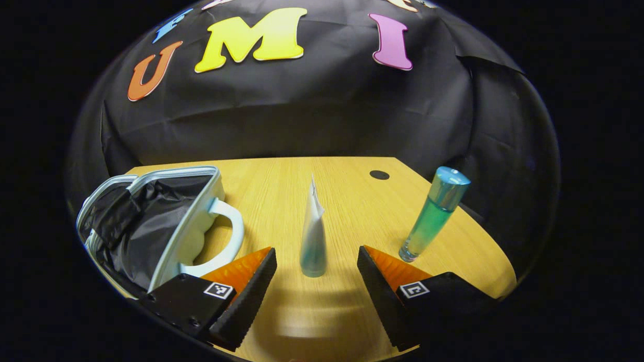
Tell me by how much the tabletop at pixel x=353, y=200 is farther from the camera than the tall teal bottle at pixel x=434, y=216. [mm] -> Around 175 mm deeper.
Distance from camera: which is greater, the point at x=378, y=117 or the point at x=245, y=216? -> The point at x=378, y=117 sits farther back.
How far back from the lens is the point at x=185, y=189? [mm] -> The camera is 243 mm from the point at x=185, y=189.
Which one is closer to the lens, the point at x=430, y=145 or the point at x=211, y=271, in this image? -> That would be the point at x=211, y=271.
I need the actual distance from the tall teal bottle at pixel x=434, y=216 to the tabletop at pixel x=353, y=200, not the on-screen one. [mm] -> They're about 183 mm apart.
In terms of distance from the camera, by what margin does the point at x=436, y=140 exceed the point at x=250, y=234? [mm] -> Something like 290 mm.
